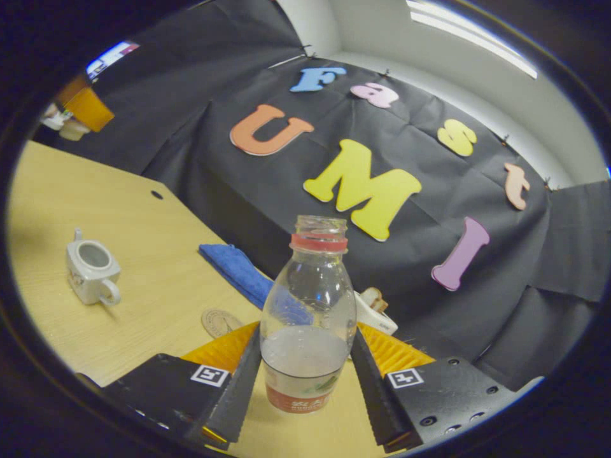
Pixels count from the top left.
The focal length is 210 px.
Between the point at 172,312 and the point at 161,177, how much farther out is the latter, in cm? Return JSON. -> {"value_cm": 61.7}
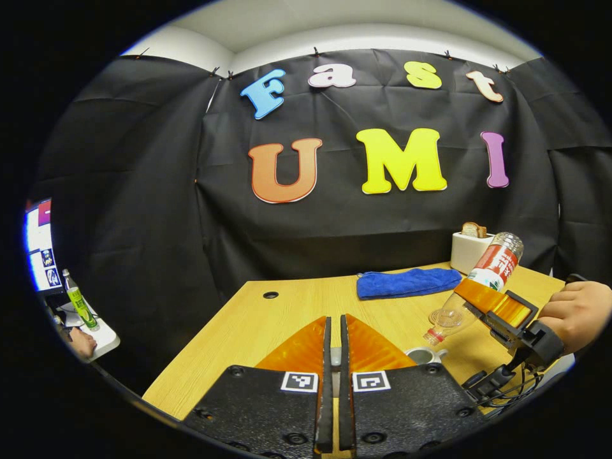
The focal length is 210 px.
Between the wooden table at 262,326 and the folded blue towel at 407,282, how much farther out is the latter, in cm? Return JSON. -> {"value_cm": 9.7}
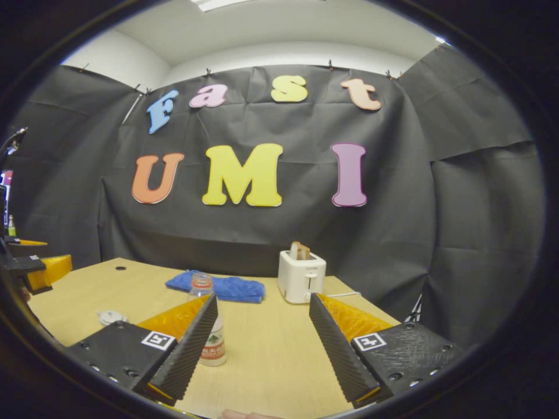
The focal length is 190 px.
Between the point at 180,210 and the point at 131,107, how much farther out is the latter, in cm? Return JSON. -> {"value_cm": 16.6}
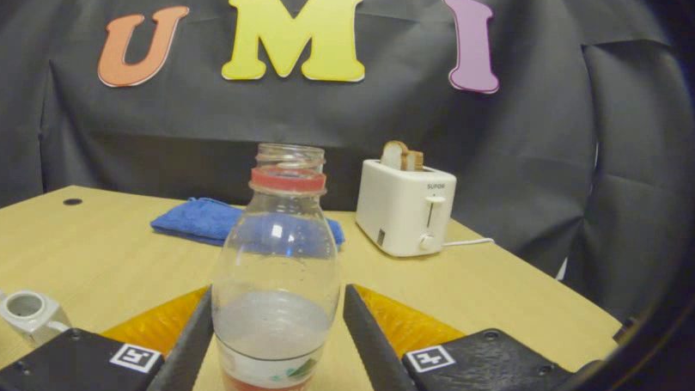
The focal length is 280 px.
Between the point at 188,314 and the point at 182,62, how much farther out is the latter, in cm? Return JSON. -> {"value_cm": 46.5}
